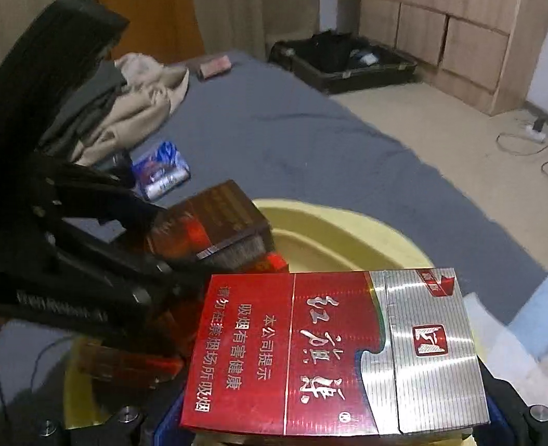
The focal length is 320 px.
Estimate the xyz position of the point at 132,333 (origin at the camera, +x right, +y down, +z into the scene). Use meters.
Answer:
(-0.056, 0.040, 0.113)

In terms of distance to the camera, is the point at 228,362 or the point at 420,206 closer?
the point at 228,362

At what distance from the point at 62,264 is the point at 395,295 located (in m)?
0.12

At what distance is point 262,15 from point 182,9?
0.50 meters

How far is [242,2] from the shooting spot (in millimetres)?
1594

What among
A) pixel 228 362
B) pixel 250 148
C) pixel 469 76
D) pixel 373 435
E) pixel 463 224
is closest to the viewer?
pixel 373 435

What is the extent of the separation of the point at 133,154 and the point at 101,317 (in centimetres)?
36.0

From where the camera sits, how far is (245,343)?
9.8 centimetres

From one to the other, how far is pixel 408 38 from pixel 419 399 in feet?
6.61

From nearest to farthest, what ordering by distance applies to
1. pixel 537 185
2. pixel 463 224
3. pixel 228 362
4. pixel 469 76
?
pixel 228 362
pixel 463 224
pixel 537 185
pixel 469 76

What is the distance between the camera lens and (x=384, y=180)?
1.037ft

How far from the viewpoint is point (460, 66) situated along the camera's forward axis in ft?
4.48

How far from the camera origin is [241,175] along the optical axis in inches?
13.87

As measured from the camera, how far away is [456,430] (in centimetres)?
6.3

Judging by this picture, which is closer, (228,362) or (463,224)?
(228,362)

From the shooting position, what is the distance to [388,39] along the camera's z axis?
1.73 m

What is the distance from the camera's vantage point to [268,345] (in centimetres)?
9.6

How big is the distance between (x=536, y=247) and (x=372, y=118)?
0.88 meters

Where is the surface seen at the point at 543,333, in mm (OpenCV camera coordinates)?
(196, 76, 168)

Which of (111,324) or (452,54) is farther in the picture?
(452,54)

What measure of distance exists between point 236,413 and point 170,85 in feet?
1.68

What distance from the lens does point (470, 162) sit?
1.09 m

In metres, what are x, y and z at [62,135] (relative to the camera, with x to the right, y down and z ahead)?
(-0.319, -0.141, 0.398)
